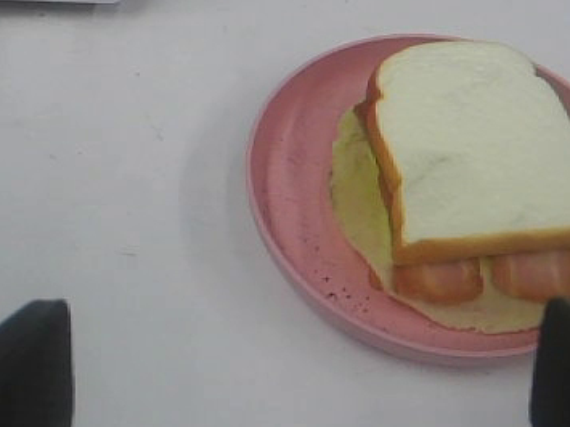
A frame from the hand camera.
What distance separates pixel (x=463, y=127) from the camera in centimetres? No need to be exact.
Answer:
40 centimeters
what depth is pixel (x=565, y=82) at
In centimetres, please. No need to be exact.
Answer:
46 centimeters
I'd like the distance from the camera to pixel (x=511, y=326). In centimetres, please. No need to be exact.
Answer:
39 centimeters
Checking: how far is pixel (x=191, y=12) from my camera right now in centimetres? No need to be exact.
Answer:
53 centimeters
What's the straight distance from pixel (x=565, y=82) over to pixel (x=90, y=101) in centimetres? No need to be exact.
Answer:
28 centimeters
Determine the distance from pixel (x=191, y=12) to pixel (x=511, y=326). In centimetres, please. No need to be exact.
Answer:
29 centimeters
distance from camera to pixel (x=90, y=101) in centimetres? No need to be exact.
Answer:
48 centimeters
